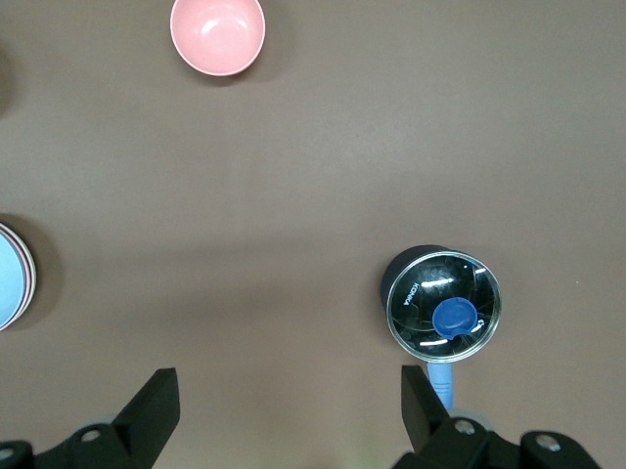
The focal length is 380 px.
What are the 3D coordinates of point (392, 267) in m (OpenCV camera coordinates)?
(0.124, 0.050, 0.607)

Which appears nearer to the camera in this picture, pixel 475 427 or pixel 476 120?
pixel 475 427

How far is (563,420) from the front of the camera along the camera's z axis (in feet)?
2.211

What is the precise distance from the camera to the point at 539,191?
62.2cm

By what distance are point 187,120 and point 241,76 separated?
112mm

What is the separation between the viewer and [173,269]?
64.3 cm

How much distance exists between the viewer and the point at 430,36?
591 millimetres

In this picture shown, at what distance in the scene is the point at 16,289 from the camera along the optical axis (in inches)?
23.81

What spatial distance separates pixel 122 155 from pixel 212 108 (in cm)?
16.9

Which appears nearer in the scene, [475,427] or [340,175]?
[475,427]

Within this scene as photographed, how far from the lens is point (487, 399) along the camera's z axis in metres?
0.670

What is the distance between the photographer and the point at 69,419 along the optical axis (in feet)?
2.216

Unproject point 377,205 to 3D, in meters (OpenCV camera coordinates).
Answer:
(0.102, -0.050, 0.627)

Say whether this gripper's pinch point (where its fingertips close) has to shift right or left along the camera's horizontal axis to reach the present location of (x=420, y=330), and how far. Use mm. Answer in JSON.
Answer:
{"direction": "right", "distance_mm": 166}

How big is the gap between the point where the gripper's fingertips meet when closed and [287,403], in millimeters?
559

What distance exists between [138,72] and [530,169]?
655 millimetres

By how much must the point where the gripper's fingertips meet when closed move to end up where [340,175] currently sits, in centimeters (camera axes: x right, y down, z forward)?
(5.2, -15.9, 45.7)

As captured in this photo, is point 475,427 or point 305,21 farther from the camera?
point 305,21

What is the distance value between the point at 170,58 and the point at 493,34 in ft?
1.679

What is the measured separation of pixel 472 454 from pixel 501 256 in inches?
24.01

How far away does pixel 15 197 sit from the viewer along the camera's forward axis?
2.059 ft

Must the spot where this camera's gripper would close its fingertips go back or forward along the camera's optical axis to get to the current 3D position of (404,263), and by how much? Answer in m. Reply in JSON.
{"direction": "forward", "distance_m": 0.401}

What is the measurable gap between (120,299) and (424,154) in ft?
1.867

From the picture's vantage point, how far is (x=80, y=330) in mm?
655

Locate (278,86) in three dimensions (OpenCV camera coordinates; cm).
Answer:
(-6.0, -23.9, 60.3)
